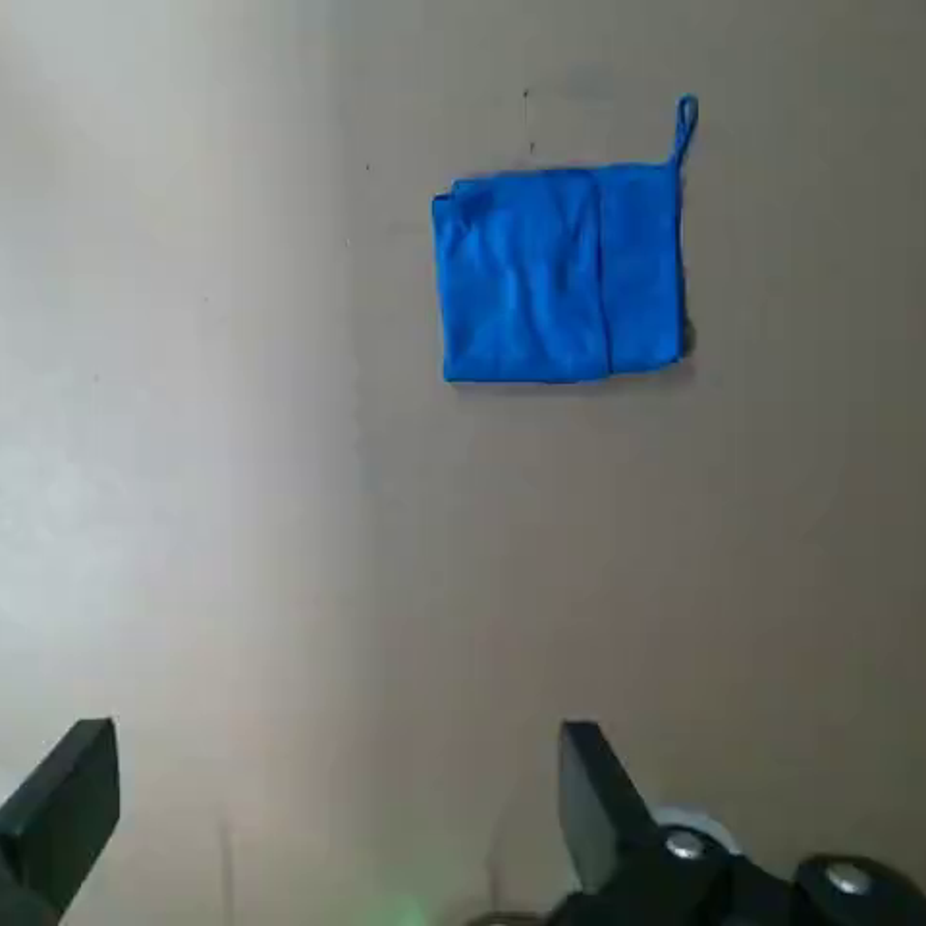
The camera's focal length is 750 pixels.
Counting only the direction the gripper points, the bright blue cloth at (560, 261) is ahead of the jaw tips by 39.5 cm.
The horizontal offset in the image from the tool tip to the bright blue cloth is 13.2 cm right.
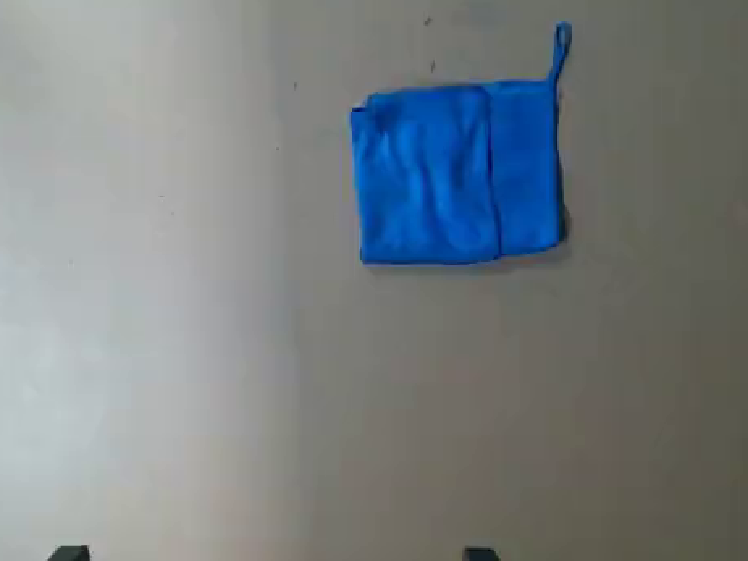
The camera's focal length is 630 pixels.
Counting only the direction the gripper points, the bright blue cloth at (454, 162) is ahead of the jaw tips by 39.6 cm.
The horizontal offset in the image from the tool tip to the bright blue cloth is 12.5 cm right.
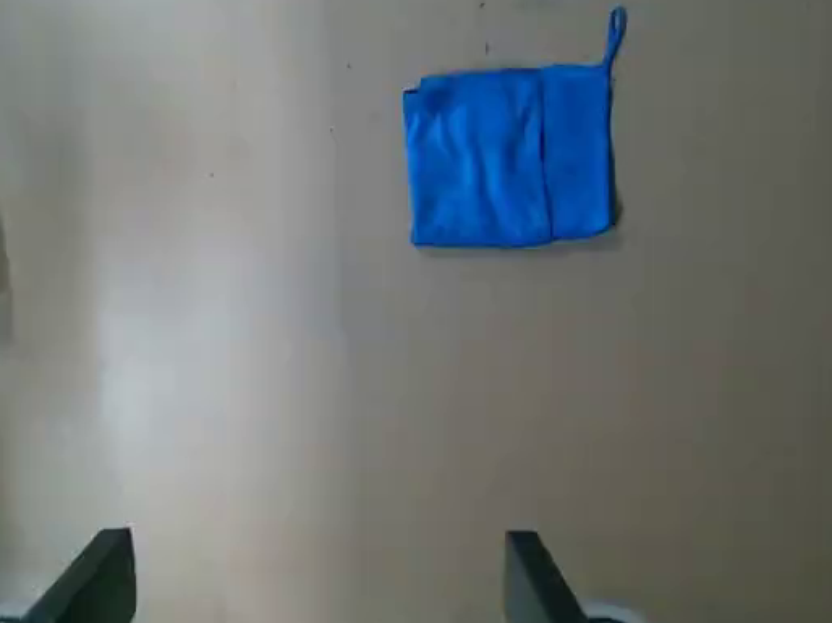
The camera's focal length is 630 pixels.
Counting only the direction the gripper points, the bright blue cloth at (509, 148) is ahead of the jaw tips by 39.5 cm.
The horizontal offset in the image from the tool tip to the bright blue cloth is 13.5 cm right.
